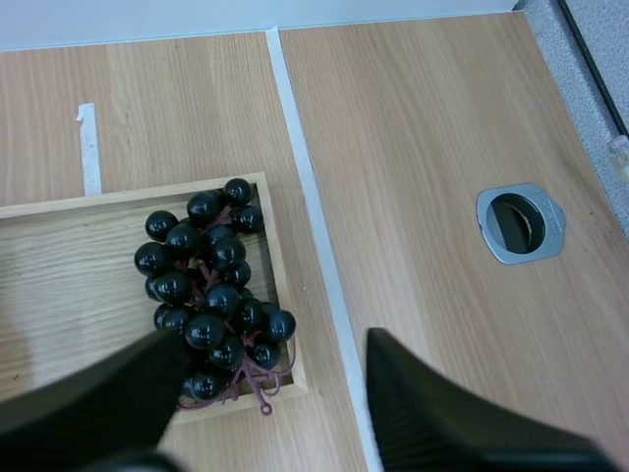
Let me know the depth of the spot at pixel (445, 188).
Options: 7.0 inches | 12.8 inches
12.8 inches

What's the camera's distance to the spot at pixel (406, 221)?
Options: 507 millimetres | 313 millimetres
313 millimetres

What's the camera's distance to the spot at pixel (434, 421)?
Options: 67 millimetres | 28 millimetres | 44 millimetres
67 millimetres

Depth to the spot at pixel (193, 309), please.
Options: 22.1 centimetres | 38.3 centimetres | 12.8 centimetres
22.1 centimetres

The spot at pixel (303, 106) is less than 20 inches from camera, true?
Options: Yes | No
Yes

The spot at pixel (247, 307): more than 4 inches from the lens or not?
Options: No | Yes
Yes

